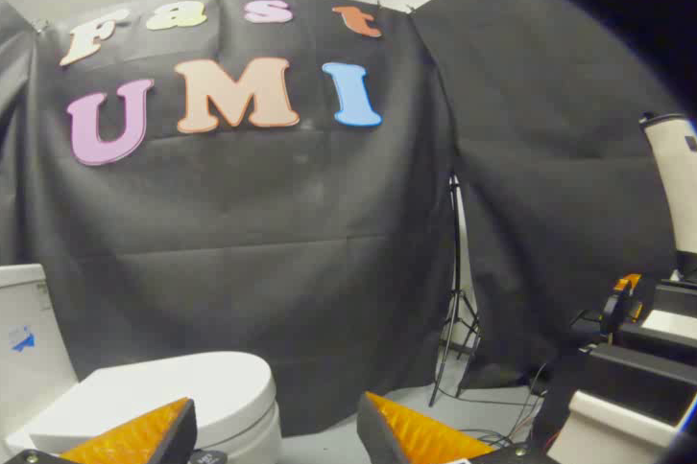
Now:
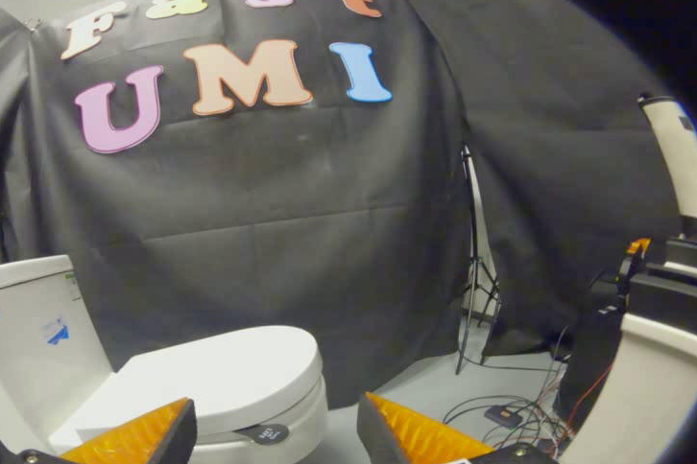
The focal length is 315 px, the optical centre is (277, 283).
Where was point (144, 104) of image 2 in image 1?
[131, 117]
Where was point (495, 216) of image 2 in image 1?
[480, 248]
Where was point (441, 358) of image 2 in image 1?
[415, 389]
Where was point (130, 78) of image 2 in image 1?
[121, 90]
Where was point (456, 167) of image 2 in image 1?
[442, 197]
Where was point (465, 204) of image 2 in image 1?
[449, 235]
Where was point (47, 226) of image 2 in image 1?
[28, 233]
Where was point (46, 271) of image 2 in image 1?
[18, 279]
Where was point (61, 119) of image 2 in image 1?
[53, 126]
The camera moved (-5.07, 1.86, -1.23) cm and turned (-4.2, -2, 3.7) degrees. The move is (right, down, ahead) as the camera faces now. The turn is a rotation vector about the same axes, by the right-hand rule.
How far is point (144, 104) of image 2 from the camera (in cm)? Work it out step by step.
Match in image 1: (131, 117)
Lens distortion: too large to triangulate
Depth ≈ 75.9 cm
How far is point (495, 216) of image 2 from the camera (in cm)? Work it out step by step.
Match in image 1: (480, 248)
Lens distortion: too large to triangulate
Depth ≈ 96.8 cm
